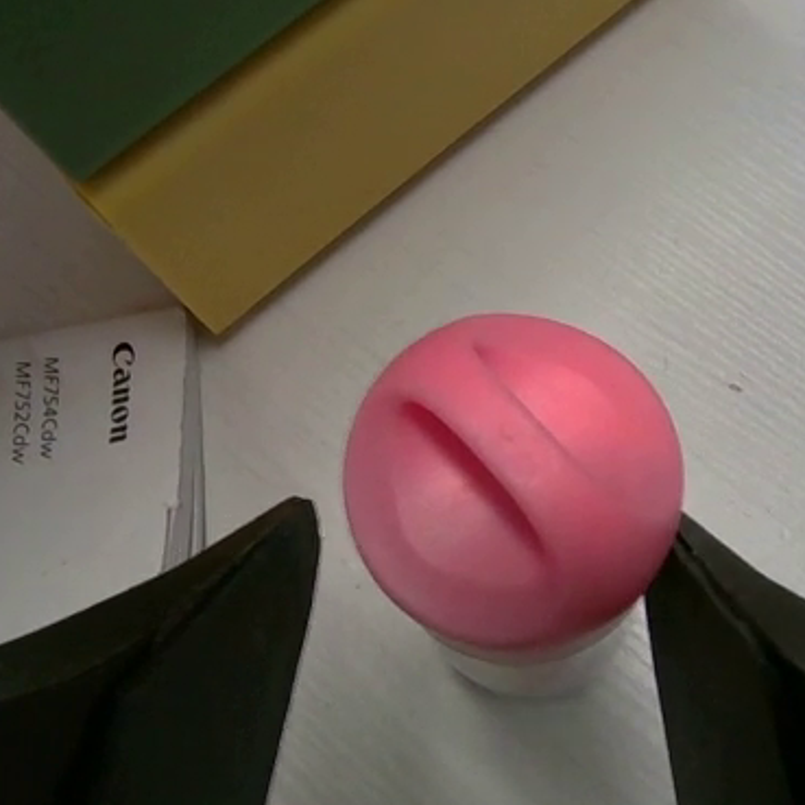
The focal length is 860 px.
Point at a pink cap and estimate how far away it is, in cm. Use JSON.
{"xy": [515, 459], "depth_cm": 9.5}
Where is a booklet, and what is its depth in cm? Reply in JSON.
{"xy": [5, 485], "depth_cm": 22.4}
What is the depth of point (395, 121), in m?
0.223
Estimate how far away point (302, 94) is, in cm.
19.0
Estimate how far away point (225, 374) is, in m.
0.239
